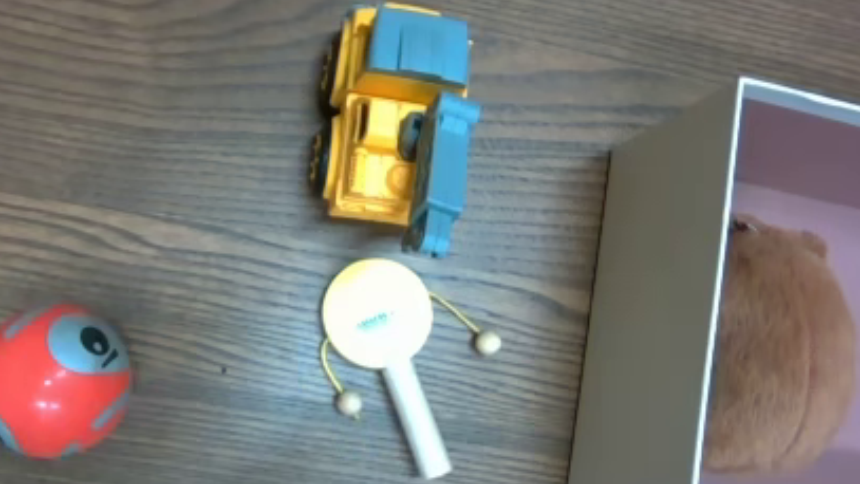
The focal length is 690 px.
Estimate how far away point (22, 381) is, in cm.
24.4
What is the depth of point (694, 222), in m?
0.268
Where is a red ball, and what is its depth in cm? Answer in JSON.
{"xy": [51, 375], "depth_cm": 24.6}
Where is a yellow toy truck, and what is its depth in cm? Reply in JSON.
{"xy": [396, 138], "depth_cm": 27.3}
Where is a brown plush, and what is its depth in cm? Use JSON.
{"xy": [784, 366], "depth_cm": 25.9}
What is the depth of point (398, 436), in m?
0.320
